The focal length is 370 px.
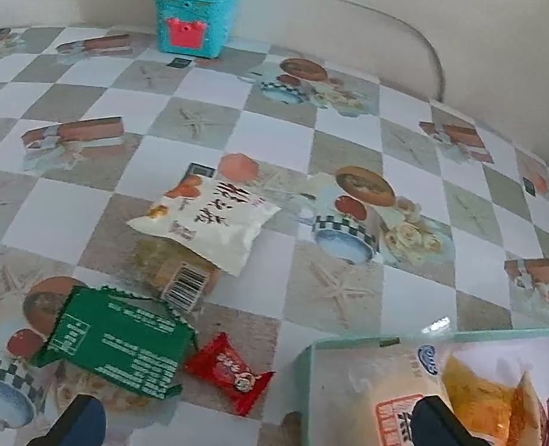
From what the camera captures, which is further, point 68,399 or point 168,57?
point 168,57

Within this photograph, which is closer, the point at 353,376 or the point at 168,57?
the point at 353,376

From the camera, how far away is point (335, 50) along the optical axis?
0.41m

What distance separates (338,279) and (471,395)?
11.3cm

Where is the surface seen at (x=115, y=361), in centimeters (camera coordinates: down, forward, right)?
(6.4, 15.3, -7.6)

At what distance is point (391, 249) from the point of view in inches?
10.33

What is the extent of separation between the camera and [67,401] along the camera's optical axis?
155 millimetres

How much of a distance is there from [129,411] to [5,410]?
77 millimetres

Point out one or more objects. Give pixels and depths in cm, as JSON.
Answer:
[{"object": "green pack", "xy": [115, 341], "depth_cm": 15.9}, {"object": "bread pack", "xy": [394, 421], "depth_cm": 13.7}, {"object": "white pack", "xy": [207, 222], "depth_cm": 18.7}, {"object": "small red pack", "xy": [231, 373], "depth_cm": 17.2}, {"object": "barcode", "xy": [185, 290], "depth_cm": 19.0}]

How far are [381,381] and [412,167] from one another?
9.01 inches

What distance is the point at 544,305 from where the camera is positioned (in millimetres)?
275

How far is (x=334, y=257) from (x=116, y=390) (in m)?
0.16

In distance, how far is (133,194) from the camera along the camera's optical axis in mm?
242

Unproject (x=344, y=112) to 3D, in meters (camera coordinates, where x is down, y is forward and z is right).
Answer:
(-0.113, 0.353, 0.070)

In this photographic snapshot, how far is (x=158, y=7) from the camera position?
31.7 centimetres

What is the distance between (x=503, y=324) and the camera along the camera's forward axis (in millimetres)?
250

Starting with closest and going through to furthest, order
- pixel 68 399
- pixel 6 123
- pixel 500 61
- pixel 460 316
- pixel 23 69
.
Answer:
pixel 68 399, pixel 460 316, pixel 6 123, pixel 23 69, pixel 500 61

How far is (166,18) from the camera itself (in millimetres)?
325
